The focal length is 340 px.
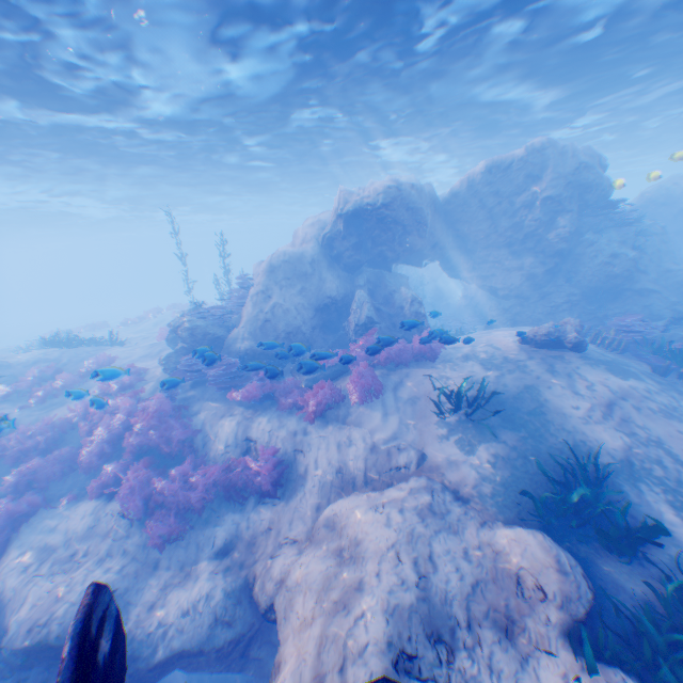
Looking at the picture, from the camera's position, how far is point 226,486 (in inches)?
385

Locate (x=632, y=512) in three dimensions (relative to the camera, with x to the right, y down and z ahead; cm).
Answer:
(563, 332, 662)

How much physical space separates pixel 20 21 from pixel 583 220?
71.0 feet

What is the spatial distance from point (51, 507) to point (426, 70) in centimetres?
2021

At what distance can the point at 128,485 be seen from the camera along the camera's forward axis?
948 centimetres

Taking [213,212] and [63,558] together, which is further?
[213,212]

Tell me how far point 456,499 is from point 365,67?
49.9 feet

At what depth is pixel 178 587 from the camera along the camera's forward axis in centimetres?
776

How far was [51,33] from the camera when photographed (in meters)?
9.65

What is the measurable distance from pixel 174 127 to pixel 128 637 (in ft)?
65.0

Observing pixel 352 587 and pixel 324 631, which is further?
pixel 352 587

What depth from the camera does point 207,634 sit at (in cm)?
716

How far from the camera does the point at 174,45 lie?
35.1 ft

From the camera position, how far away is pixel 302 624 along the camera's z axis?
5.40 meters

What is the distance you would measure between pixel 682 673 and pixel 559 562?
1577 mm

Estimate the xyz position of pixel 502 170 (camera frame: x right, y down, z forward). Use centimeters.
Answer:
(755, -805, 1605)

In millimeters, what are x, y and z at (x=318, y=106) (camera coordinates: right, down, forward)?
(-1087, -11143, 16172)

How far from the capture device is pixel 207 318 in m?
15.7

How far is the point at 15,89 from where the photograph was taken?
12.2 m

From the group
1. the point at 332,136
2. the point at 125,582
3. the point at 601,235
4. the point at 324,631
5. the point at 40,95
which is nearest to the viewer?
the point at 324,631

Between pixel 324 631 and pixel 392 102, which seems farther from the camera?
pixel 392 102

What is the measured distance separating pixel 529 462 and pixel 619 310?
38.5 ft

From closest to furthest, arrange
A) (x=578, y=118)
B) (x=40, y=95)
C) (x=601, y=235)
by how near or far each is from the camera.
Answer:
(x=40, y=95) → (x=601, y=235) → (x=578, y=118)
